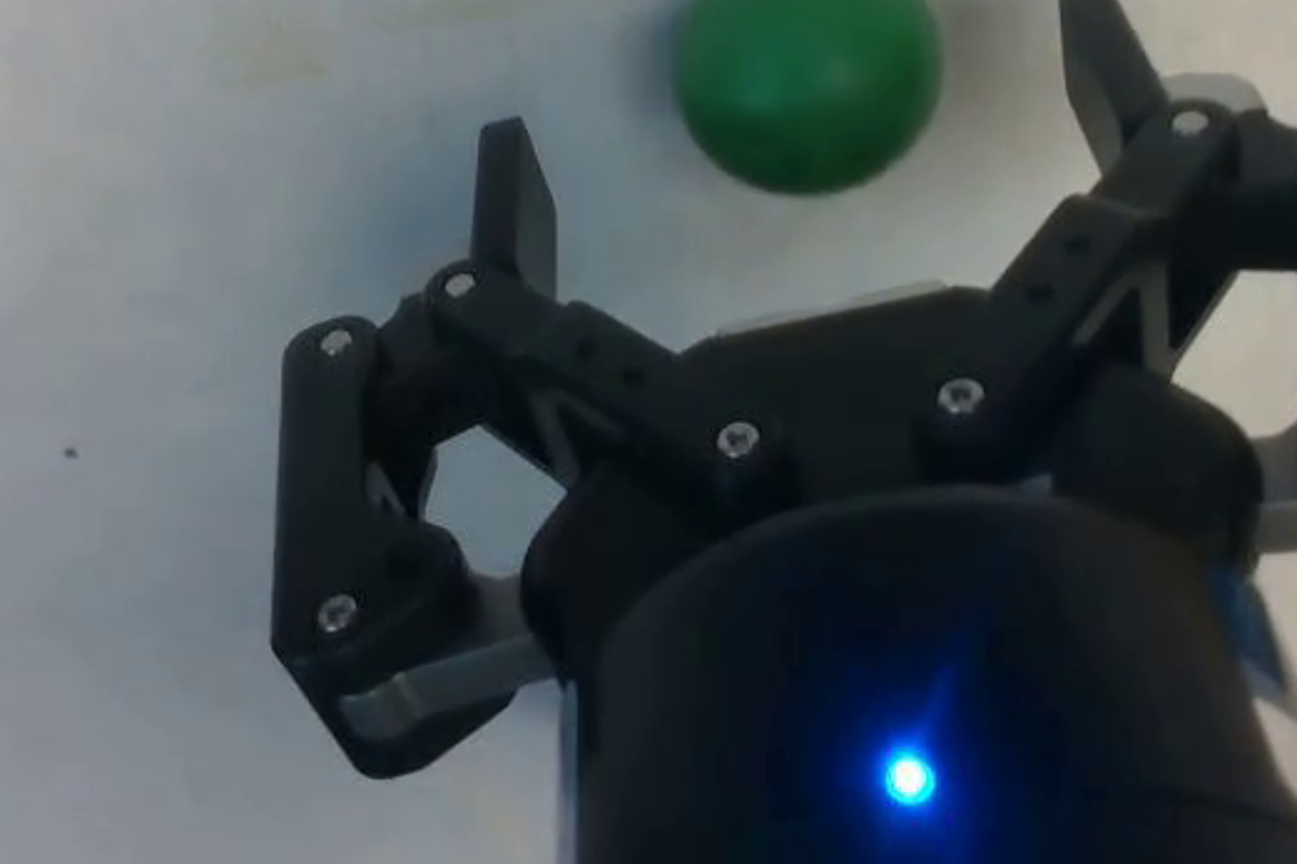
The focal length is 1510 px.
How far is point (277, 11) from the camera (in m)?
0.271
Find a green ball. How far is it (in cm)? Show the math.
Position in the image: (810, 43)
Opposite edges: (675, 63), (939, 63)
Span in the image = 939 − 675 = 264 px
Actual span ≈ 4.2 cm
Depth = focal length × actual span ÷ span in the image = 1510 × 4.2 ÷ 264 = 24.0 cm
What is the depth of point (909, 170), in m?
0.290
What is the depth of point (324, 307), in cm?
31.3
